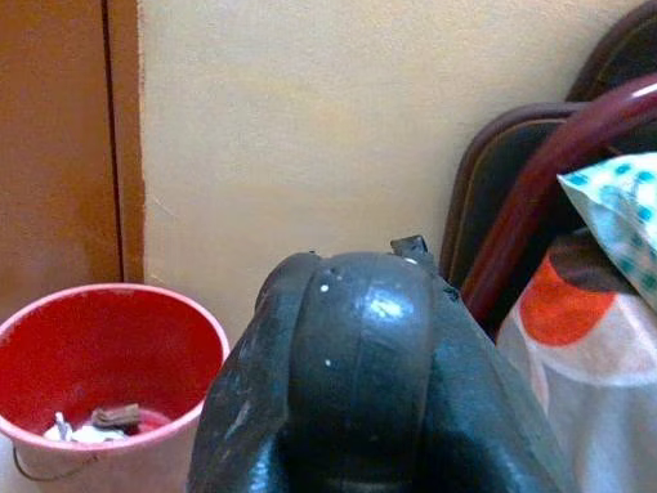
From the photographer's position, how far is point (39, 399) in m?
0.76

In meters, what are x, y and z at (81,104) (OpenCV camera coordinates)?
(-0.304, -0.175, 0.626)

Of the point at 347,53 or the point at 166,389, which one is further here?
the point at 166,389

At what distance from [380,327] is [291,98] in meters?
0.62

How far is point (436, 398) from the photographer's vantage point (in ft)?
0.20

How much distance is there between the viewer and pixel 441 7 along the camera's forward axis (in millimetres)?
588

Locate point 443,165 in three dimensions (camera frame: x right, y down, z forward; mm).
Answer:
(156, -111, 716)

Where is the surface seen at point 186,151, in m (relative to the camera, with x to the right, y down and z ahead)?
(-0.188, -0.126, 0.680)

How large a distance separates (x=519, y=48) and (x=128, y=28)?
1.494 ft

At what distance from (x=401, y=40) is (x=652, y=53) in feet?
0.93

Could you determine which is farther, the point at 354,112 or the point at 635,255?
the point at 354,112

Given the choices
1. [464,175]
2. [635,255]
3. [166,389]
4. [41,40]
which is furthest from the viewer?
[166,389]

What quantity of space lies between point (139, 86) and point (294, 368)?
63.9 centimetres

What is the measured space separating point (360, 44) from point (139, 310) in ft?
1.65

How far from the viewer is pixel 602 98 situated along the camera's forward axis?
1.829 ft

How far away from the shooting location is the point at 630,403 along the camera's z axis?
0.46 m

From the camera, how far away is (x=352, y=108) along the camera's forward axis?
655mm

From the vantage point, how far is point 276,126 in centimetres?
66.6

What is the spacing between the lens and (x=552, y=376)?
1.792 ft

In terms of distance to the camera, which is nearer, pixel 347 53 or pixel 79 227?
pixel 347 53

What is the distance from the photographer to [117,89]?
617 mm

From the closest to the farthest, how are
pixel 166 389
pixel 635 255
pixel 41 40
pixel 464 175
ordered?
1. pixel 635 255
2. pixel 41 40
3. pixel 464 175
4. pixel 166 389
